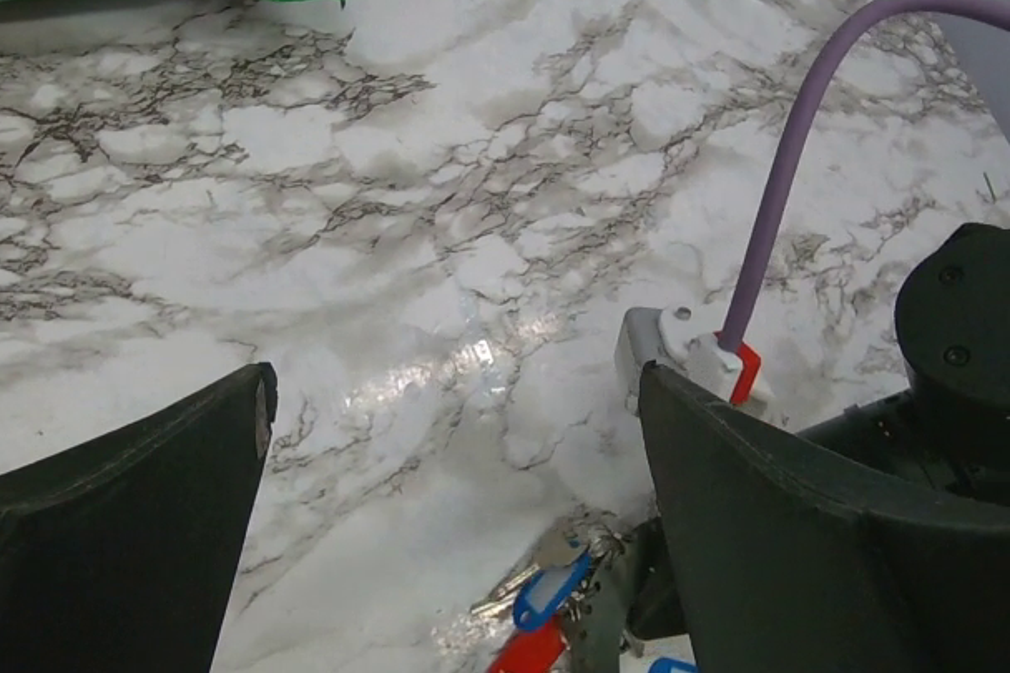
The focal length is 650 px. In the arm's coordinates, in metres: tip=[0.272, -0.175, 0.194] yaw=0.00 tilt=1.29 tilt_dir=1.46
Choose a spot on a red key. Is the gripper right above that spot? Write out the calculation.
Red key: at (529, 655)
Going straight down, the gripper lands at: (336, 476)
Offset right in the picture ≈ 0.096 m
Offset up in the picture ≈ -0.078 m
Picture right, in the arm's axes = (cos(yaw), sin(yaw)) = (cos(0.00), sin(0.00)) = (1.000, 0.000)
Picture up, in the arm's axes = (-sin(yaw), cos(yaw)) = (0.000, 1.000)
Move = offset right × picture right + offset up × picture up = 0.096 × (1.000, 0.000) + (-0.078) × (0.000, 1.000) = (0.096, -0.078) m
Goal = tip + move = (0.272, -0.175) + (0.096, -0.078) = (0.368, -0.253) m
Length of the move = √(0.096² + (-0.078)²) = 0.124 m
Lined up (within 0.02 m)? 0.124 ≥ 0.02, so no
